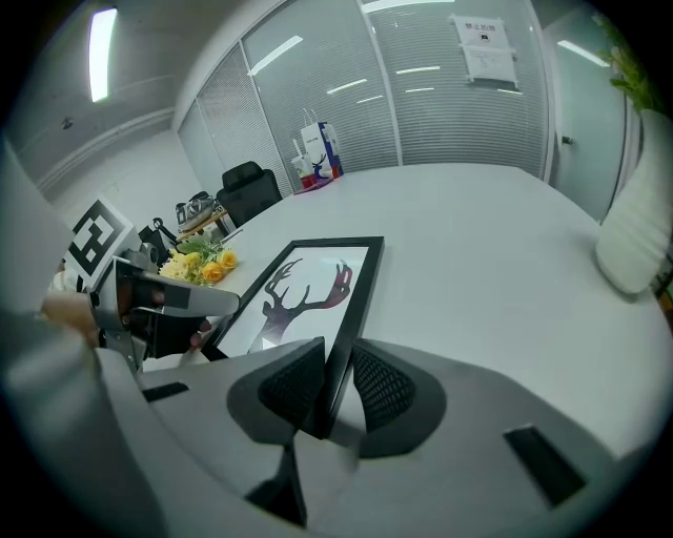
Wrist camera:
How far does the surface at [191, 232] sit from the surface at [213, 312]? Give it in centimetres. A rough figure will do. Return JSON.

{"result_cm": 171}

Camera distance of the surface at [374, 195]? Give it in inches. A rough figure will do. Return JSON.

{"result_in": 15}

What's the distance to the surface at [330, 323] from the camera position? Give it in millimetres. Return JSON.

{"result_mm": 131}

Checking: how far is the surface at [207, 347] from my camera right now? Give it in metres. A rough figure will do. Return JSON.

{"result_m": 0.14}

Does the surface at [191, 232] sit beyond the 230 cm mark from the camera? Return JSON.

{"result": false}

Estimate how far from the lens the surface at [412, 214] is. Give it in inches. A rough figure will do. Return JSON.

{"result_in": 10}

